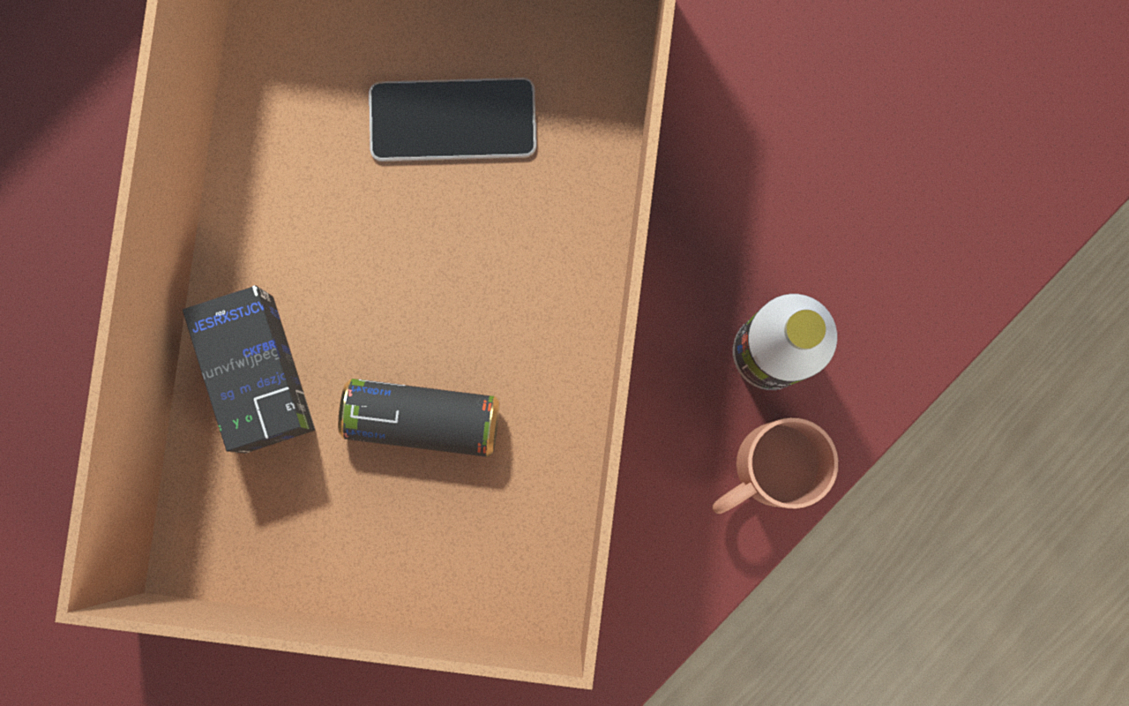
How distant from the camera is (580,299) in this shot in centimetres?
141.9

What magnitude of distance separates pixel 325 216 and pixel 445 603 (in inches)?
14.12

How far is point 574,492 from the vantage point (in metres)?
1.405

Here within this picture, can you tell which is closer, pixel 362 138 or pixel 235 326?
pixel 235 326

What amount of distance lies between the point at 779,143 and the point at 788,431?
0.849 feet

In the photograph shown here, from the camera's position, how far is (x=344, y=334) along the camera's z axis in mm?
1417

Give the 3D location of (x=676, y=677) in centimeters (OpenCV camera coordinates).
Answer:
(15.4, 44.8, 220.8)

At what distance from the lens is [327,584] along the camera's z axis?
1399 mm

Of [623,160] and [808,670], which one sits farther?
[808,670]

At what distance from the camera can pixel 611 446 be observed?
46.92 inches

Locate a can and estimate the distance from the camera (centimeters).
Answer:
[418, 417], 135.8 centimeters

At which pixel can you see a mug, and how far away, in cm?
(783, 466), 140.6 cm

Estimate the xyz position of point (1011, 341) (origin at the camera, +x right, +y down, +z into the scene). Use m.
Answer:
(0.628, -0.017, 2.245)

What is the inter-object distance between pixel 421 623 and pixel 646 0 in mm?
591

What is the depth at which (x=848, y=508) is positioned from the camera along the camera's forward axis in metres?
2.226

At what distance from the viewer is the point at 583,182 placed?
1.428m

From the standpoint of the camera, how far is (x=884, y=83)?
143.8cm

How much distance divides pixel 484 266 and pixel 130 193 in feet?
1.098

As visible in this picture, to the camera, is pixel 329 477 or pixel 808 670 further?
pixel 808 670
